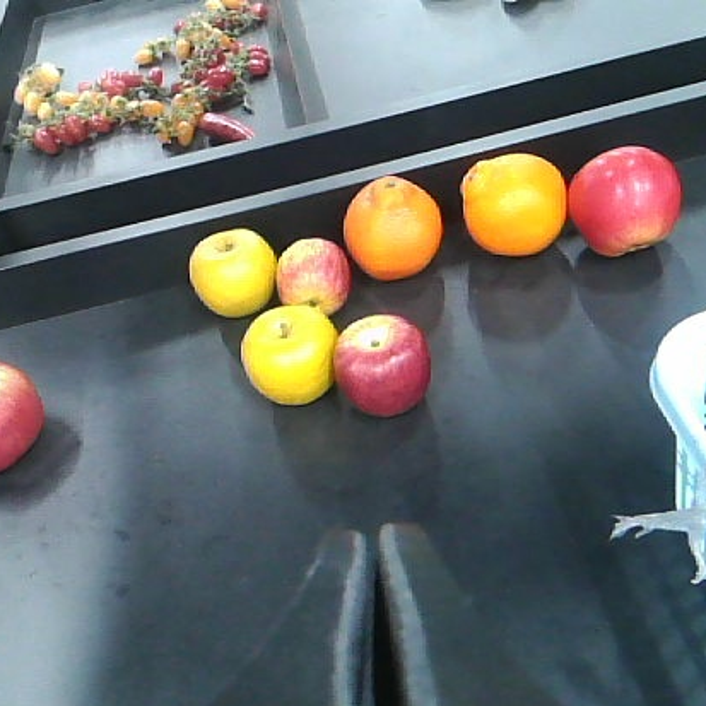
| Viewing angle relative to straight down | 46 deg |
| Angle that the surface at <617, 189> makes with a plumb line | 46 deg |
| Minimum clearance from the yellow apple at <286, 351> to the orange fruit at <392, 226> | 9.4 cm |
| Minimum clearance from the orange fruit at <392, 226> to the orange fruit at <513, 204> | 2.0 cm |
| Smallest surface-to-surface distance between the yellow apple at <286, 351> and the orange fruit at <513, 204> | 16.5 cm |
